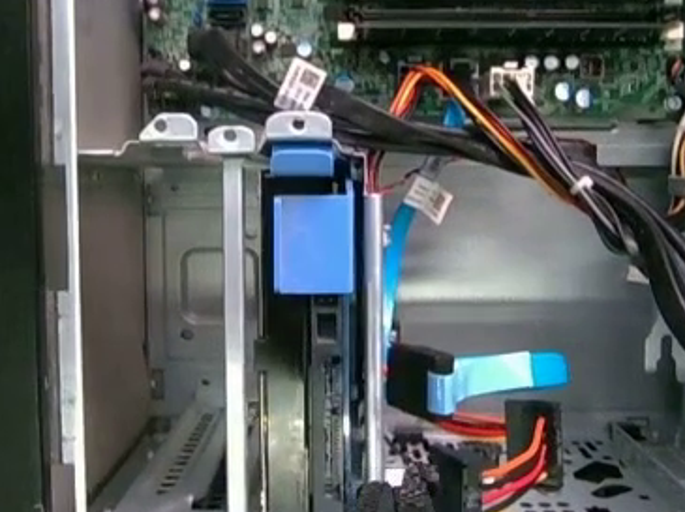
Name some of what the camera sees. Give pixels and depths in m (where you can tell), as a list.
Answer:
- blue data cable [492,376]
- disk [312,327]: 0.204 m

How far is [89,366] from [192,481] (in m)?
0.054

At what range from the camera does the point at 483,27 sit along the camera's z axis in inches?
11.70

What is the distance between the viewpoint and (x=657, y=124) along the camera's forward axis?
342 mm

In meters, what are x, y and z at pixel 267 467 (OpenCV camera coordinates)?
(-0.021, 0.058, 0.207)

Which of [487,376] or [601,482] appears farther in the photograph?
[601,482]

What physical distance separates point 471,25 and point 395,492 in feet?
0.666

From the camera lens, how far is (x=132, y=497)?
0.812ft

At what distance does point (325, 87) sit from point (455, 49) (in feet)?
0.293

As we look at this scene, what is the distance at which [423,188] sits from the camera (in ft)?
0.983

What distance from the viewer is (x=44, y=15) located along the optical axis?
0.180 m

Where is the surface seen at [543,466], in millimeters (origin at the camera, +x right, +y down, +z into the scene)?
(55, 57, 204)

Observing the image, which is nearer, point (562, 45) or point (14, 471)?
point (14, 471)

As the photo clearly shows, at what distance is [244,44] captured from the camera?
1.032 feet

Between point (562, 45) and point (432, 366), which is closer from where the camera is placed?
point (432, 366)

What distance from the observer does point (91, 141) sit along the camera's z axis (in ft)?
0.857

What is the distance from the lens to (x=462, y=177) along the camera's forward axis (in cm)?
35.3

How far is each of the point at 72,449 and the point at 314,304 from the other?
0.072 m
